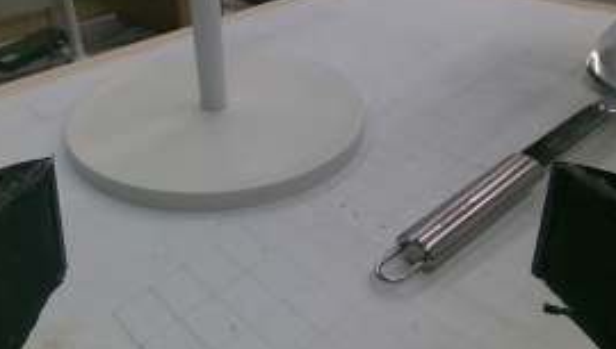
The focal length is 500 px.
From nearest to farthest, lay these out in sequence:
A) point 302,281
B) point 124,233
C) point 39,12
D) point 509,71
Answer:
point 302,281, point 124,233, point 509,71, point 39,12

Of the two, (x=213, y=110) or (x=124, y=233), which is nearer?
(x=124, y=233)

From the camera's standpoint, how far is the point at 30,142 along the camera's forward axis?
0.33 metres

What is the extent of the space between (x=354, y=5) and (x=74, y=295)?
0.47 meters

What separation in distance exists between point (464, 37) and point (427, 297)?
342mm

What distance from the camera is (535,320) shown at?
22.2 cm

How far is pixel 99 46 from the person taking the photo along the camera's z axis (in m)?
2.12

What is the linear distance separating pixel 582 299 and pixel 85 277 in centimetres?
20.9

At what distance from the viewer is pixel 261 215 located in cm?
27.0

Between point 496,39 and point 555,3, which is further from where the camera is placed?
point 555,3

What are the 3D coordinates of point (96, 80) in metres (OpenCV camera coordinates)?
(-0.184, -0.081, 0.410)

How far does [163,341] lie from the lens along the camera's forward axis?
0.668 feet

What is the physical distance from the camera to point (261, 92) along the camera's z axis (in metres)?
0.37

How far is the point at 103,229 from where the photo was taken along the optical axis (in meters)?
0.26

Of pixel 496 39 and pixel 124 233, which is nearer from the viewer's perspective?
pixel 124 233

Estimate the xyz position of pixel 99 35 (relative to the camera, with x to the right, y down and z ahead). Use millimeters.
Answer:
(-990, -660, 2222)

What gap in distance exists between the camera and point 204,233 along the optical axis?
0.844ft

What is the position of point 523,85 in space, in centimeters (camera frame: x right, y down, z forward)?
(16.9, -7.1, 41.3)

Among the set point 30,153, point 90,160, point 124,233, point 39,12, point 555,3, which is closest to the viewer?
point 124,233

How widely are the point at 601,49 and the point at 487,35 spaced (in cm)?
10.7

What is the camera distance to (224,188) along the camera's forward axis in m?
0.27

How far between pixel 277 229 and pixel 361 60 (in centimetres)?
23.7

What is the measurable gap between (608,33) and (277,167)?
1.060 ft
